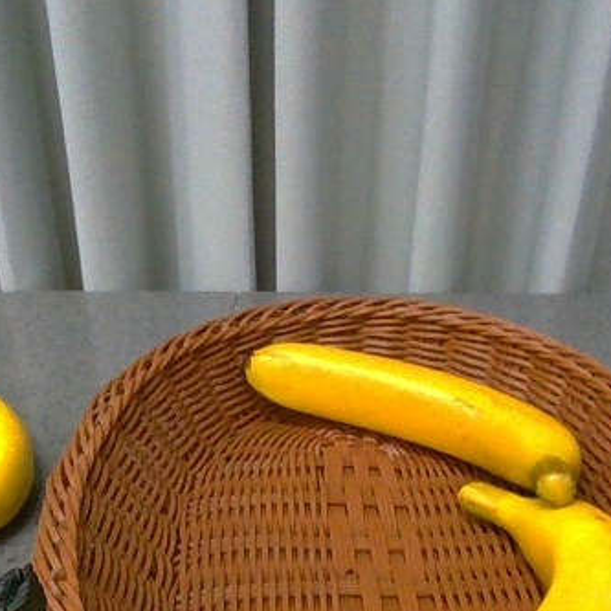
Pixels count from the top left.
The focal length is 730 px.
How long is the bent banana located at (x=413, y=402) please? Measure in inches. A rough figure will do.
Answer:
7 in
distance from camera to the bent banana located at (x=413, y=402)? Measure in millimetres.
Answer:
375 mm
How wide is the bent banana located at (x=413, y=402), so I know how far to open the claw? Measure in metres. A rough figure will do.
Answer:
0.04 m
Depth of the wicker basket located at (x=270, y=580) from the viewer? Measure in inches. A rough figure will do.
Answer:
12 in
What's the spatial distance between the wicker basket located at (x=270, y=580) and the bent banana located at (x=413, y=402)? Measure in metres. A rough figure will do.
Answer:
0.12 m
